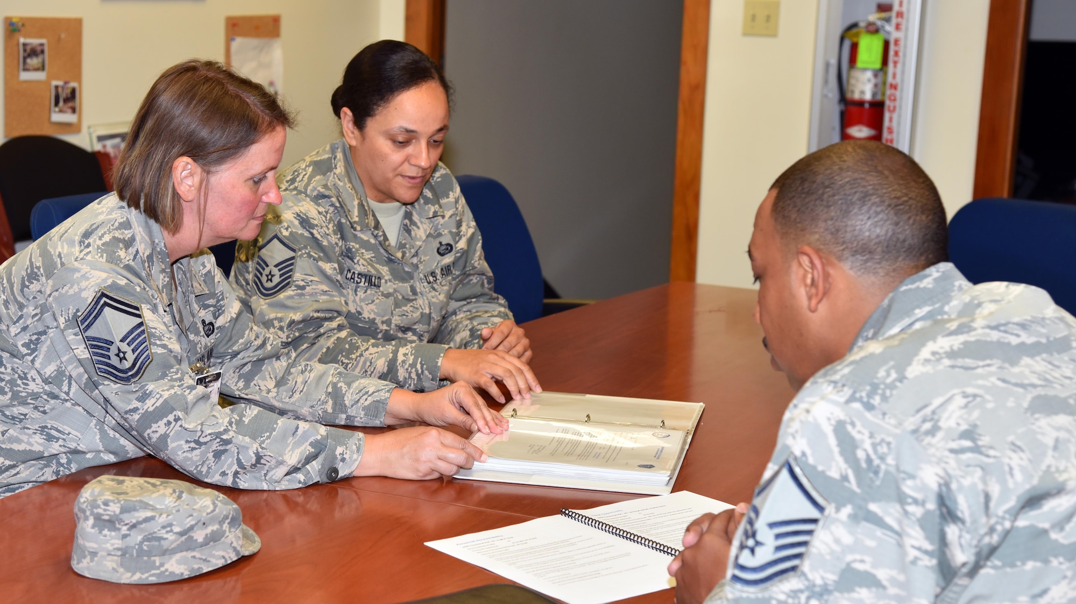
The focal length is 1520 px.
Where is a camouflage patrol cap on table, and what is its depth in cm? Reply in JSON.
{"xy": [155, 530], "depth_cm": 200.3}
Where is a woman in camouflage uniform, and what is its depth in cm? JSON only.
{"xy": [383, 243], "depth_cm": 319.7}
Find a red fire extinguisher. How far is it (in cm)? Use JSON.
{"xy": [864, 82], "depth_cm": 449.7}
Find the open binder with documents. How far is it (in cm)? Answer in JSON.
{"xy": [589, 442], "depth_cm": 249.7}
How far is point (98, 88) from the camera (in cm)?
426.0
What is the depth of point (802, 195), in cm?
201.5
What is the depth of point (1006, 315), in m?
1.850
